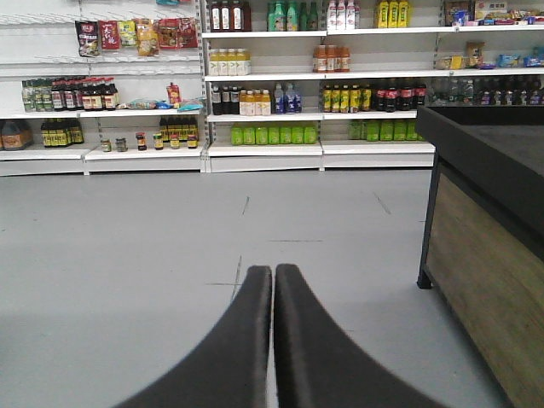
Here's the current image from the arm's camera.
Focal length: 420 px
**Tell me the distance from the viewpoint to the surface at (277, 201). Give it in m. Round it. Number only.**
2.7

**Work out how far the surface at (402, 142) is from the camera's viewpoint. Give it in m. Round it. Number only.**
3.3

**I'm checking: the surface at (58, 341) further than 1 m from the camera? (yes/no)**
yes

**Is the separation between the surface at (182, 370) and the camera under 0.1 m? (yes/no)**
yes

